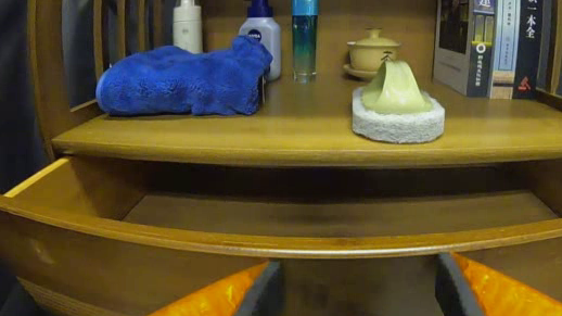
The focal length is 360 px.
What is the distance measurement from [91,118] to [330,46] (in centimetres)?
39.7

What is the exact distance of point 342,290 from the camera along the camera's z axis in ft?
0.496

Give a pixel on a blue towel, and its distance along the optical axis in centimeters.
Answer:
[184, 81], 31.8 centimeters

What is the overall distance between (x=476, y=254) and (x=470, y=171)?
1.146 ft

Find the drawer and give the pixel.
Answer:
(347,242)

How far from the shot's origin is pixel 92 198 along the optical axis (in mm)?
329

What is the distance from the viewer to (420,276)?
14.3 cm

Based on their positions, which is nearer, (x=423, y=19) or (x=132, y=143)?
(x=132, y=143)

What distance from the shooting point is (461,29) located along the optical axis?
1.318 ft

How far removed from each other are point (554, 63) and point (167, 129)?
45.0 centimetres

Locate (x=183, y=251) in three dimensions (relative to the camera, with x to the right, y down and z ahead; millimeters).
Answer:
(-47, 50, 157)

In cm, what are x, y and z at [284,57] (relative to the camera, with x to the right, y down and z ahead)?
(0.2, -18.8, 56.3)

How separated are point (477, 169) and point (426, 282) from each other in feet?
1.200

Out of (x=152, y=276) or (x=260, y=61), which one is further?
(x=260, y=61)

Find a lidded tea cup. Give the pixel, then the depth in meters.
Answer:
[372, 51], 0.476 meters

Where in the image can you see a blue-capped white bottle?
(263,35)

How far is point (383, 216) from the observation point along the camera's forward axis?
1.208ft

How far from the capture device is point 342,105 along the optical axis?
14.57 inches

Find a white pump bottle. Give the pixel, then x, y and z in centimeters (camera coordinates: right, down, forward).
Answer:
[186,13], at (-15.4, -24.1, 48.5)

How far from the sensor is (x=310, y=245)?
0.492 feet

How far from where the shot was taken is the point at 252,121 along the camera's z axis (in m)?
0.329

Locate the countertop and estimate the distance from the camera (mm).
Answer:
(304, 138), 281 mm

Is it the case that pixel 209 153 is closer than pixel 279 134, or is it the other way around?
pixel 209 153
